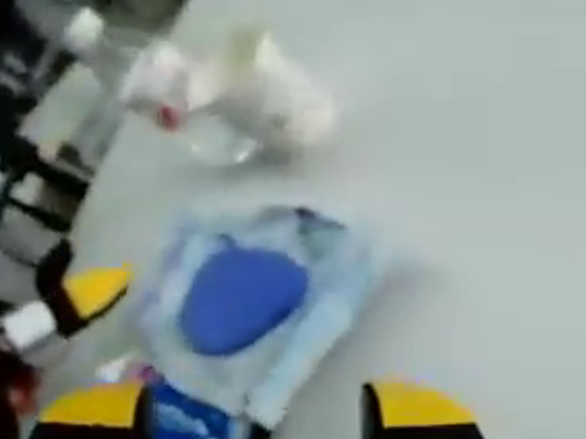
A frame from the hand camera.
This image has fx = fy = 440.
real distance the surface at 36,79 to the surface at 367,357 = 200.2 inches.
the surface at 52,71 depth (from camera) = 164.1 inches.
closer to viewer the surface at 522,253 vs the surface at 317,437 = The surface at 522,253.
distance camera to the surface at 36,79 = 160.9 inches.
